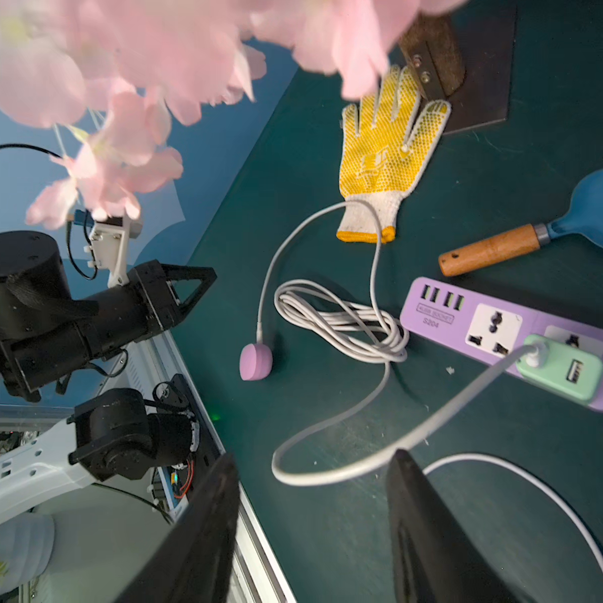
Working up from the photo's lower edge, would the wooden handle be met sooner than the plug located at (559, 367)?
no
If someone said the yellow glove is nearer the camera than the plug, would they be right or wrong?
wrong
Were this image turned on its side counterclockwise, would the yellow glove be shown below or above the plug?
below
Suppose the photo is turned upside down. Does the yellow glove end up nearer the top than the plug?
no
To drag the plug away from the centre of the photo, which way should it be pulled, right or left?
right
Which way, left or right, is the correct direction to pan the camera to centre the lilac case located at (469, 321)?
right
